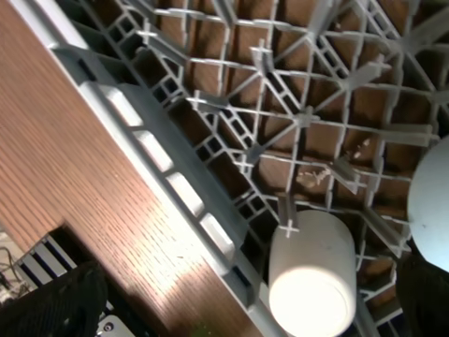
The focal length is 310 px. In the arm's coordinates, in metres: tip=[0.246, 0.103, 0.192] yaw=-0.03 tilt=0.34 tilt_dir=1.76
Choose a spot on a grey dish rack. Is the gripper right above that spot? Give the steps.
Grey dish rack: pixel (77, 26)
Going straight down, the gripper lands at: (262, 178)
Offset right in the picture ≈ -0.147 m
Offset up in the picture ≈ 0.128 m
Picture right, in the arm's axes = (cos(yaw), sin(yaw)) = (cos(-0.03), sin(-0.03)) = (1.000, -0.030)
Picture up, in the arm's axes = (-sin(yaw), cos(yaw)) = (0.030, 1.000)
Move = offset right × picture right + offset up × picture up = -0.147 × (1.000, -0.030) + 0.128 × (0.030, 1.000) = (-0.143, 0.132) m
New position = tip + move = (0.246, 0.103) + (-0.143, 0.132) = (0.103, 0.235) m
Length of the move = √((-0.143)² + 0.132²) = 0.195 m
Lined up (within 0.02 m)? 0.195 ≥ 0.02, so no
